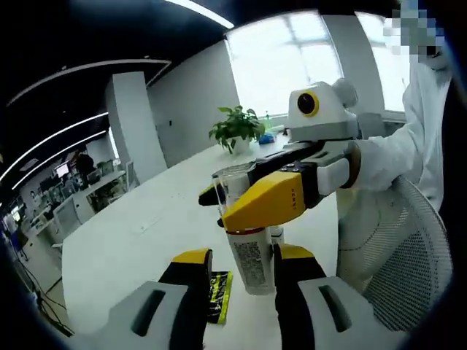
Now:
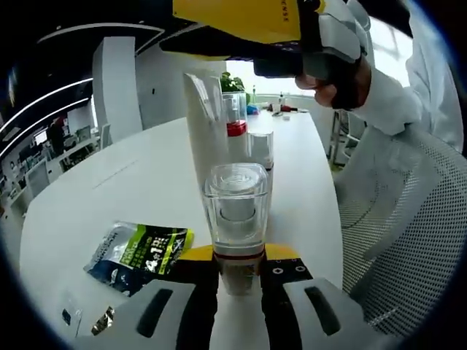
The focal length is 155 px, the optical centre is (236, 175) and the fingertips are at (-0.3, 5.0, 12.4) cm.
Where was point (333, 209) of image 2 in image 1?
[333, 241]
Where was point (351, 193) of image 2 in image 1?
[352, 226]
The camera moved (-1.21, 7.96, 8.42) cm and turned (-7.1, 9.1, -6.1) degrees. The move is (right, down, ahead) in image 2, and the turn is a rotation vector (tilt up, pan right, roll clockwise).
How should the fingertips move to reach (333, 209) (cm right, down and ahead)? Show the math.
In image 1: (333, 241)
Lens distortion: too large to triangulate
Estimated depth ≈ 21.3 cm
Right of the camera ≈ 15.6 cm
Down from the camera ≈ 5.5 cm
Offset = (right, down, depth) - fingertips = (15.6, 5.5, 21.3) - (-0.3, 5.0, 12.4) = (15.9, 0.5, 8.9) cm
Between the fingers? no
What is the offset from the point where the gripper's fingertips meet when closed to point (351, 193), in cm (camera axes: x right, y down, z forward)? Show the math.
In image 1: (352, 226)
Lens distortion: too large to triangulate
Estimated depth ≈ 23.1 cm
Right of the camera ≈ 21.4 cm
Down from the camera ≈ 3.3 cm
Offset = (right, down, depth) - fingertips = (21.4, 3.3, 23.1) - (-0.3, 5.0, 12.4) = (21.7, -1.7, 10.7) cm
Between the fingers? no
